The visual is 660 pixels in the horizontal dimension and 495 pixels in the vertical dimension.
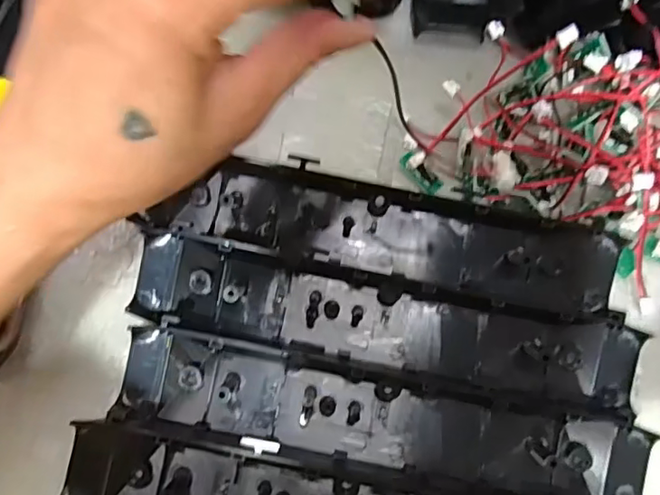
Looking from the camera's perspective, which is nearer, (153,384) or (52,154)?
(52,154)

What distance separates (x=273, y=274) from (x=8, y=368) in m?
0.149

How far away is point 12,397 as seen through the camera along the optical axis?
11.71 inches

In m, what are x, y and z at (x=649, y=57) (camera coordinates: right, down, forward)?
(0.178, -0.106, 0.311)

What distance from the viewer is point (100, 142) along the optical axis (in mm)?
151

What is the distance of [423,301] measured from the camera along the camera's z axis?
12.43 inches

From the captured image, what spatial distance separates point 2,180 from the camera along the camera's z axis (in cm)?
15.6

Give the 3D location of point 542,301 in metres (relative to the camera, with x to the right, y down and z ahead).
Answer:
(0.120, 0.030, 0.316)

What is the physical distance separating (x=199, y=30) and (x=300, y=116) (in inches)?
8.59

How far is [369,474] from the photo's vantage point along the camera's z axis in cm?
29.1

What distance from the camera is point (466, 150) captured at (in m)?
0.331

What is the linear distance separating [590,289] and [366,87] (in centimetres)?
18.4

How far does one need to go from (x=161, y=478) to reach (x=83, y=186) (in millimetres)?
188

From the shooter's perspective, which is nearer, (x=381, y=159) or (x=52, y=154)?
(x=52, y=154)

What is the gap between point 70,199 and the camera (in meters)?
0.158

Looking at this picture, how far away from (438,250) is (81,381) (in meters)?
0.211

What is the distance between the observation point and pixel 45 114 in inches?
5.92

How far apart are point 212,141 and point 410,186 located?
19.5cm

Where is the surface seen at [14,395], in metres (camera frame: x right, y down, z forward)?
(-0.168, 0.079, 0.298)

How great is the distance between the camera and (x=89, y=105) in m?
0.147

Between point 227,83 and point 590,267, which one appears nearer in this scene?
point 227,83
